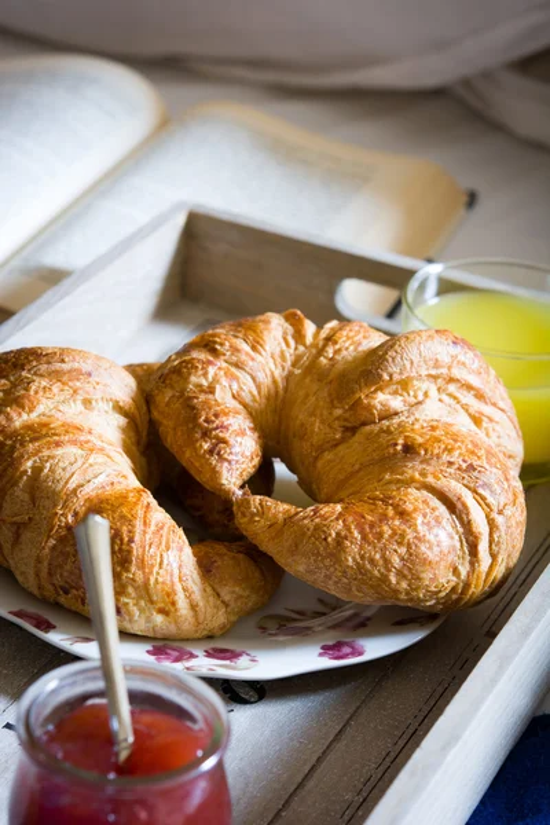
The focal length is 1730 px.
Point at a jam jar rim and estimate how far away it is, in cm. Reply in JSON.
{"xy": [124, 783], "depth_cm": 47.6}
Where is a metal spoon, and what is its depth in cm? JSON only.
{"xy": [105, 624], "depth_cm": 49.8}
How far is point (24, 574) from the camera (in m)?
0.641
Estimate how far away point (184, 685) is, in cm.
51.5
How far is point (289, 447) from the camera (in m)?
0.721
